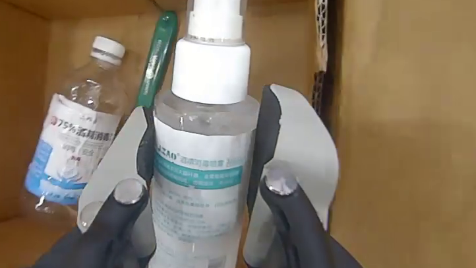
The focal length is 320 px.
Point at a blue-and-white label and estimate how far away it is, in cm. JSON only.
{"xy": [64, 151], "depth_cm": 27.3}
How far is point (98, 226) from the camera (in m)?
0.08
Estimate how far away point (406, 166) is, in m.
0.11
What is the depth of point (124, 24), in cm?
33.0
